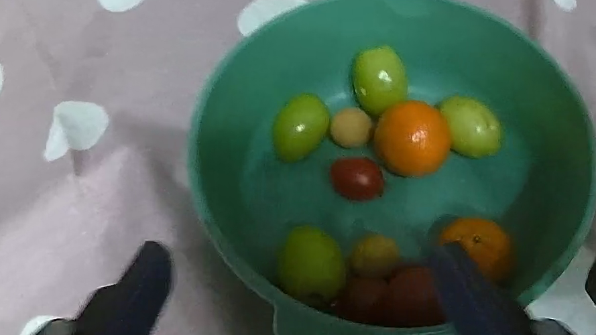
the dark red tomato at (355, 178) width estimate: 0.031 m
